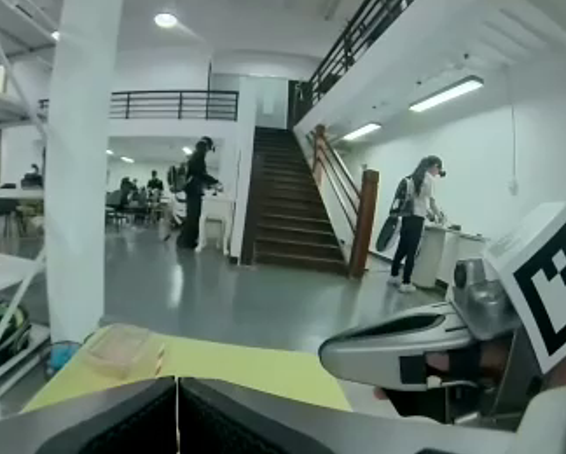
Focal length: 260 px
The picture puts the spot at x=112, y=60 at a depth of 1.1 m.
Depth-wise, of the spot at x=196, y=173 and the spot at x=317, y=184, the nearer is the spot at x=196, y=173.
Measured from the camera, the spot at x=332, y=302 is 2.5 m away.
